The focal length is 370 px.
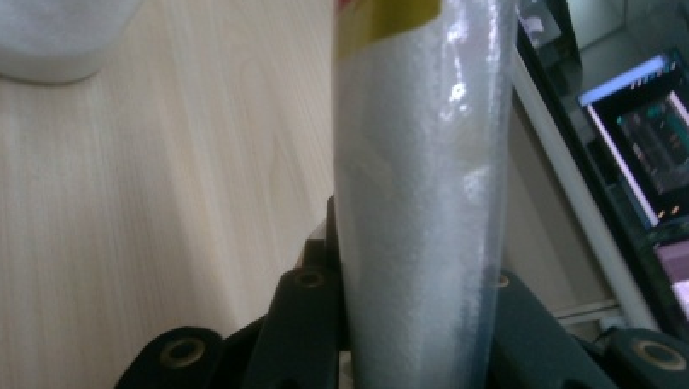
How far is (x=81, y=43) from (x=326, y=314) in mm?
155

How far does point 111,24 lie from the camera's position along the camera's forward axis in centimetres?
14.9

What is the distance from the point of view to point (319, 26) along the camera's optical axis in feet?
1.289

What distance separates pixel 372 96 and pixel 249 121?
0.691 ft

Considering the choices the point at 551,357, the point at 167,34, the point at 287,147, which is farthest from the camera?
the point at 287,147

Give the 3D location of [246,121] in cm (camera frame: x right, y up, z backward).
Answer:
(-6.6, 4.9, -25.1)

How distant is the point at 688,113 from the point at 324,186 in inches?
99.35

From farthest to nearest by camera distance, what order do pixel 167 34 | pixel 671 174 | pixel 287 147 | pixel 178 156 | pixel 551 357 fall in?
pixel 671 174
pixel 287 147
pixel 167 34
pixel 178 156
pixel 551 357

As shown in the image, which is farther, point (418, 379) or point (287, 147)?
point (287, 147)

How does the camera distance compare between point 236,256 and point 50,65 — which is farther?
point 236,256

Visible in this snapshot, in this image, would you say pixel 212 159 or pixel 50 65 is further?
pixel 212 159

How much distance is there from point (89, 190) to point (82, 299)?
0.047 metres

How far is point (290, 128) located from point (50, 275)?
0.599 ft

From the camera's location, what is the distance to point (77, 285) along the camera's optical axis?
14.1 centimetres

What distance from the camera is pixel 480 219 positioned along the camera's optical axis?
2.35 inches

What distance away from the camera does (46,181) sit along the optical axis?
147 mm

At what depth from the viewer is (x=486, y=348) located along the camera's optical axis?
63 millimetres

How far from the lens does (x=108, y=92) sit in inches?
7.20

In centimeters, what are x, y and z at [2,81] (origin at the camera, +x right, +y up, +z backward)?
(-14.0, 4.6, -15.0)

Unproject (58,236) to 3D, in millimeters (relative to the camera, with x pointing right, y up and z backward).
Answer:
(-112, -16, -143)

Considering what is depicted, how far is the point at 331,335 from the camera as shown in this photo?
63 mm

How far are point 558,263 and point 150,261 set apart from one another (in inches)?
54.49

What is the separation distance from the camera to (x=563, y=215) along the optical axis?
49.31 inches
